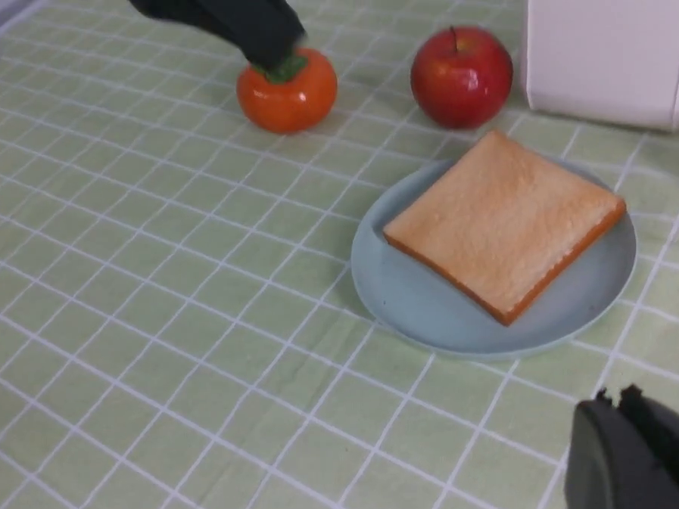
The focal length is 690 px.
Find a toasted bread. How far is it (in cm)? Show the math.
Position in the image: (502, 224)
Edge pixels: (445, 278), (561, 166)
Size in pixels = √((561 − 445)² + (278 − 166)²) = 161 px
True size ≈ 11.0 cm
Distance from the camera = focal length × true size / size in pixels = 690 × 11.0 / 161 = 47.1 cm
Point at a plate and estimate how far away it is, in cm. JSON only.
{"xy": [414, 301], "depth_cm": 46.3}
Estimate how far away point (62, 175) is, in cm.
68.0
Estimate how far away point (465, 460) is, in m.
0.387
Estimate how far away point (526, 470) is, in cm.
37.4
